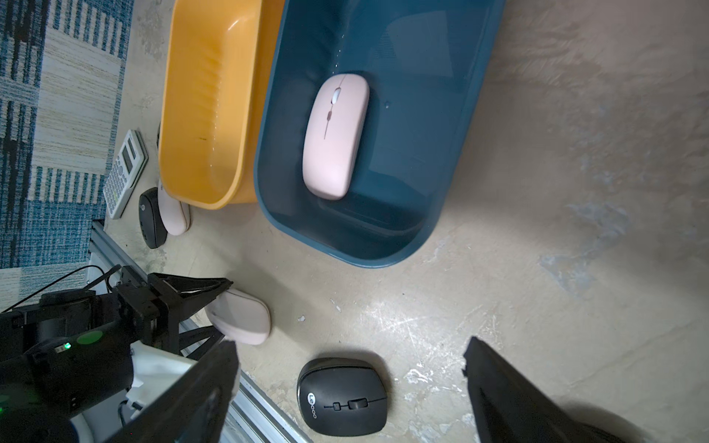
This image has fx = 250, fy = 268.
Does the yellow bin located at (x=222, y=33) appear on the left or right relative to the tool tip? Tell me briefly. Left for the yellow bin located at (x=222, y=33).
how far left-right is the blue bin located at (x=417, y=47) relative to the hand
Tell me briefly. About 0.056 m to the right.
